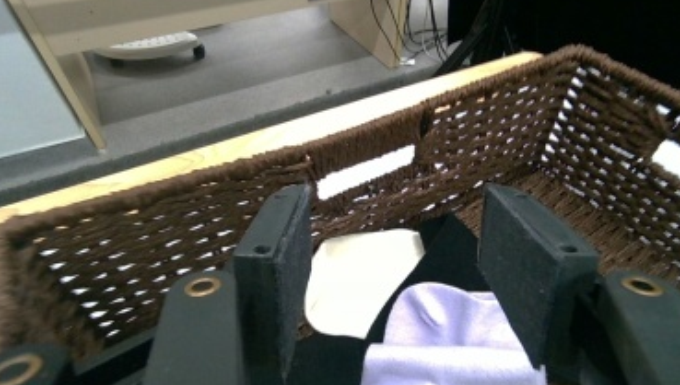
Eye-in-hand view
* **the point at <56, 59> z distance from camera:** 116.3 cm
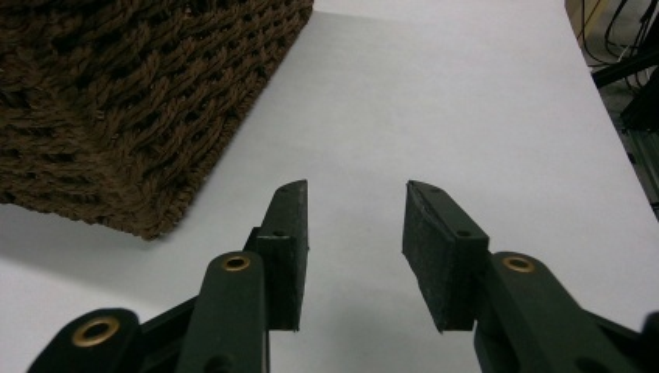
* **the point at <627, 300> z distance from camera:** 13.2 cm
